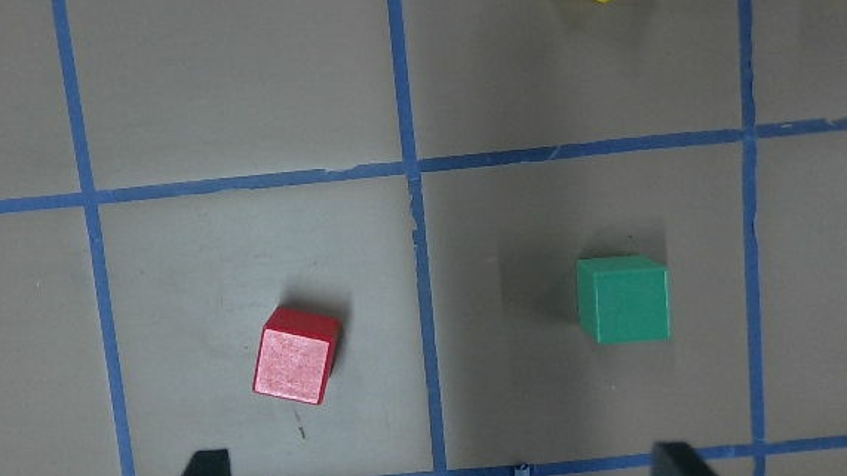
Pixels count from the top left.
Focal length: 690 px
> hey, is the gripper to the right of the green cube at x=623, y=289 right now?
No.
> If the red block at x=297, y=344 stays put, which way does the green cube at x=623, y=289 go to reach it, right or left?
left
